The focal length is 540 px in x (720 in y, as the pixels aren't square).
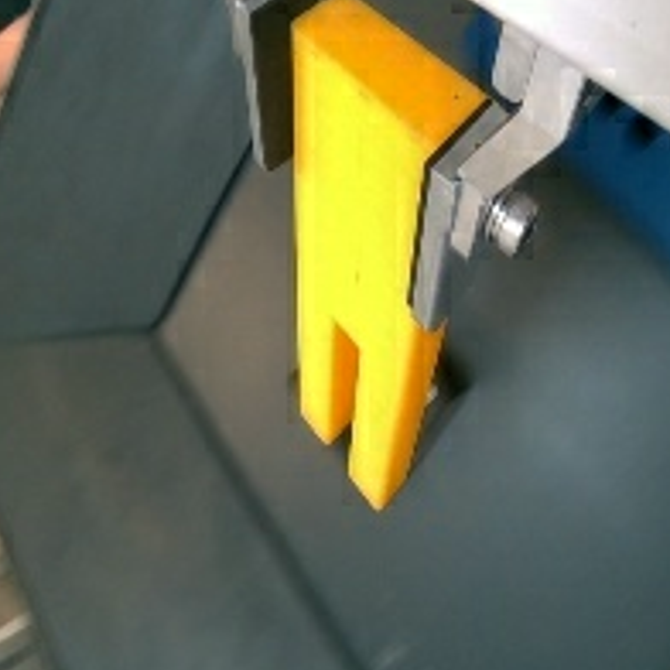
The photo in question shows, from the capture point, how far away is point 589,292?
0.407 m

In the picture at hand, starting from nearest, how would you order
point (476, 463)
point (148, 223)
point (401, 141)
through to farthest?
point (401, 141), point (476, 463), point (148, 223)

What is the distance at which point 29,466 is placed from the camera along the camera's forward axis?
1.777 ft

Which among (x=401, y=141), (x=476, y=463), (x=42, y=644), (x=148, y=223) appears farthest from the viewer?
(x=148, y=223)

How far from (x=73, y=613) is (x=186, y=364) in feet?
0.694

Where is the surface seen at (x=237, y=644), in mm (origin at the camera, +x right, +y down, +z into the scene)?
(-90, 215, 497)

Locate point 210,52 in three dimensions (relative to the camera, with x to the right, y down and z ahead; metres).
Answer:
(-0.120, -0.203, 0.504)

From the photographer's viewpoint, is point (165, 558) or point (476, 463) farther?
point (165, 558)

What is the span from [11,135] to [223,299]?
0.777ft

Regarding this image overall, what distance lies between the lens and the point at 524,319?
16.90 inches

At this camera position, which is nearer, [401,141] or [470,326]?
[401,141]

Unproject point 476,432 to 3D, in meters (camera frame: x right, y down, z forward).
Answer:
(0.119, 0.061, 0.449)

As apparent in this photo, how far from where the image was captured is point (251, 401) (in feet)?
1.825

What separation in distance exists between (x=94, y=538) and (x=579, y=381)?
454mm

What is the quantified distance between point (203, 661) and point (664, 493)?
0.397 metres

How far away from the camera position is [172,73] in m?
0.507

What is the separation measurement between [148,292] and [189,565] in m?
0.226

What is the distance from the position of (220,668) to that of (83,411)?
0.247m

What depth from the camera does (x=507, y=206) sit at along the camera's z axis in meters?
0.098

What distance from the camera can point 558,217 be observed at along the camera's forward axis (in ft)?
1.363

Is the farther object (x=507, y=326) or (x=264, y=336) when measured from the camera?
(x=264, y=336)

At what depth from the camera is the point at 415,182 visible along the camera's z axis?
0.120m

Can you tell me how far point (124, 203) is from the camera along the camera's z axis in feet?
1.803
